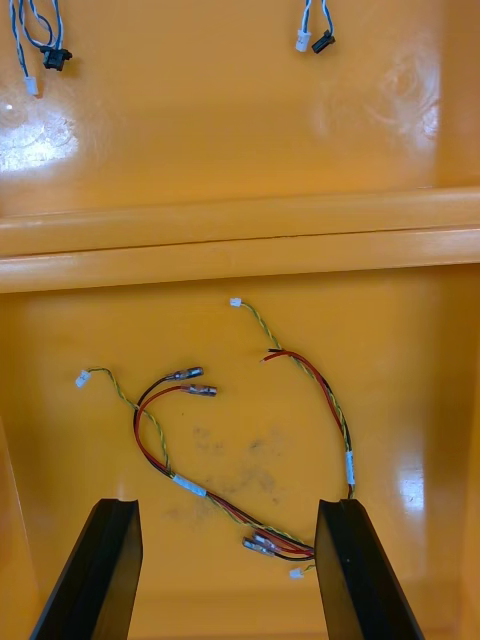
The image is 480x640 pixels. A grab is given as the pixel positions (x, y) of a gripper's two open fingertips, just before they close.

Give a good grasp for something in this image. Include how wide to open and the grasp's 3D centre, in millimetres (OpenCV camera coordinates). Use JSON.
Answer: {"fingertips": [[33, 85], [89, 37]], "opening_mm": 38, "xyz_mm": [-88, -132, 200]}

